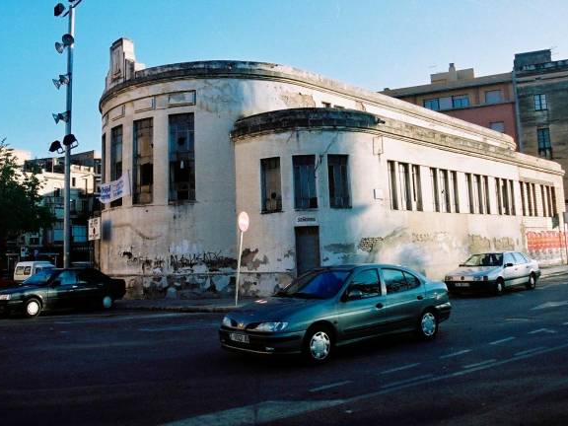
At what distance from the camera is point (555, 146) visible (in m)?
51.0

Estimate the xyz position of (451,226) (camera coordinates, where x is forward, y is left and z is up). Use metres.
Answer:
(25.95, -8.47, -0.67)

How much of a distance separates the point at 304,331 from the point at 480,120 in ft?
174

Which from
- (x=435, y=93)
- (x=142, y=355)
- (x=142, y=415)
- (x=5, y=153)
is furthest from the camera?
(x=435, y=93)

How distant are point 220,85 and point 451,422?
1974 cm

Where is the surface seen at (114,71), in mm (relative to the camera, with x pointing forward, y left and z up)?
(25043, 8382, 7012)

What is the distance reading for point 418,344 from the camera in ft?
30.4

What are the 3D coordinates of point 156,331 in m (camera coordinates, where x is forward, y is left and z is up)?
(12.15, 3.07, -2.85)

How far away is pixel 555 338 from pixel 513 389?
370 centimetres

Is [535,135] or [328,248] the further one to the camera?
[535,135]

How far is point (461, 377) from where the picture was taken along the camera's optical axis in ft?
22.0

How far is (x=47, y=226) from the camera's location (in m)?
46.5

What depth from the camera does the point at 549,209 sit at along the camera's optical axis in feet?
124

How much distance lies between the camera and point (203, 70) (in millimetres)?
22315

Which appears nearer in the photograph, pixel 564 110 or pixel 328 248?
pixel 328 248

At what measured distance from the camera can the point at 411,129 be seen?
79.0 ft

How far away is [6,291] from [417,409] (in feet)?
49.6

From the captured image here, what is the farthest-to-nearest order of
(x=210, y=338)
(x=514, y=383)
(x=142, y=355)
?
(x=210, y=338) > (x=142, y=355) > (x=514, y=383)

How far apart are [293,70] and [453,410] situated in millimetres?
20385

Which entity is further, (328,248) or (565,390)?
(328,248)

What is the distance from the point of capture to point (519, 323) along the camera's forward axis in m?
11.1

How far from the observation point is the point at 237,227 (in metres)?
22.1

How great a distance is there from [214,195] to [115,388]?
16.0m
